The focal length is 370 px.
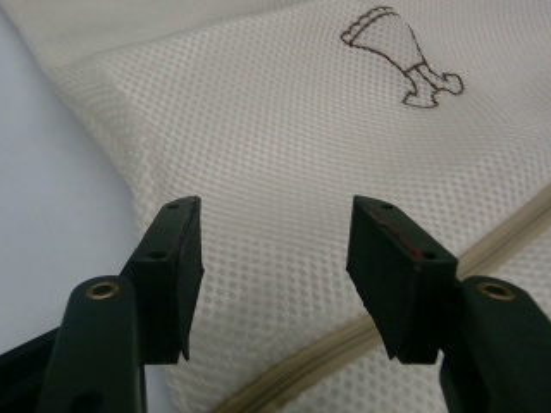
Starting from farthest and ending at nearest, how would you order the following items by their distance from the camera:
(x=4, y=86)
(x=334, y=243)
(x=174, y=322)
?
(x=4, y=86), (x=334, y=243), (x=174, y=322)

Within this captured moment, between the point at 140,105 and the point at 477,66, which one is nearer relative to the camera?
the point at 140,105

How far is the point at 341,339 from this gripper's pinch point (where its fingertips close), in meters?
0.041

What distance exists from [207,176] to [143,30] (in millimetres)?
139

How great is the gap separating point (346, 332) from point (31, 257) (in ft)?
0.417

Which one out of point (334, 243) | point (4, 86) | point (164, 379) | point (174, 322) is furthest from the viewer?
point (4, 86)

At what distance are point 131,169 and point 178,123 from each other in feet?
0.112

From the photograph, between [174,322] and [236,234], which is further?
[236,234]

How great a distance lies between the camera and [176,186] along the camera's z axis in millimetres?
164

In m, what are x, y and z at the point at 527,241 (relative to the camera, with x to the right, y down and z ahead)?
(0.106, 0.015, 0.167)

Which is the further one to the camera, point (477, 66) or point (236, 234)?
point (477, 66)

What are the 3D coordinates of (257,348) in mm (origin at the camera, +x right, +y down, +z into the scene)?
(-6, 46, 121)

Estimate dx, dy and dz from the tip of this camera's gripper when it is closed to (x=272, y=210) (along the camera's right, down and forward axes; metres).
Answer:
(-0.001, -0.005, 0.053)

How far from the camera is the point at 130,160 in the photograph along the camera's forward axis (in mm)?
162

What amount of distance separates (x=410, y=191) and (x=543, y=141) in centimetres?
8.0

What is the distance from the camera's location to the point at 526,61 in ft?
0.815

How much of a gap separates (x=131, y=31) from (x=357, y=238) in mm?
221

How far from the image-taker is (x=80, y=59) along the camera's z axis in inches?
8.47

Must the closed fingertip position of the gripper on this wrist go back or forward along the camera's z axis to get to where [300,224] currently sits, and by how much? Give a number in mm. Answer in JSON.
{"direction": "forward", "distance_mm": 49}

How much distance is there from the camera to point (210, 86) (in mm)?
191

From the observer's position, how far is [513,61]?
0.812 feet

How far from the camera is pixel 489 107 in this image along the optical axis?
0.221 m

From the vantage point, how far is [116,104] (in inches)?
6.83

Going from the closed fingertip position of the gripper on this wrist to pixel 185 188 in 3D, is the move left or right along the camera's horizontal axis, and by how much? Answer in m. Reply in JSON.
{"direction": "left", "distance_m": 0.040}

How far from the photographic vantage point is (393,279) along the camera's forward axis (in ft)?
0.265

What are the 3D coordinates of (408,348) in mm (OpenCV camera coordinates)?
(26, 28, 77)

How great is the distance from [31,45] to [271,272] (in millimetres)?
218
